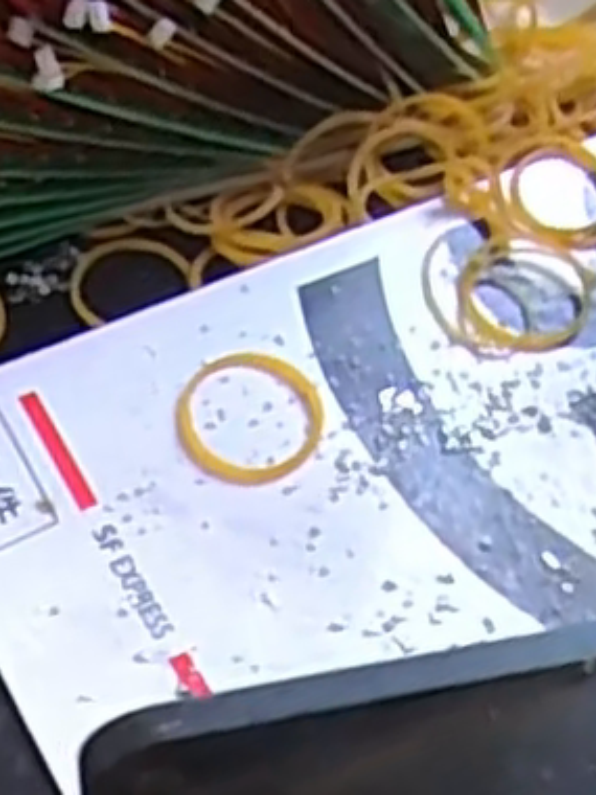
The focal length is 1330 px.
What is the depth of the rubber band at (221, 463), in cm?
28.3
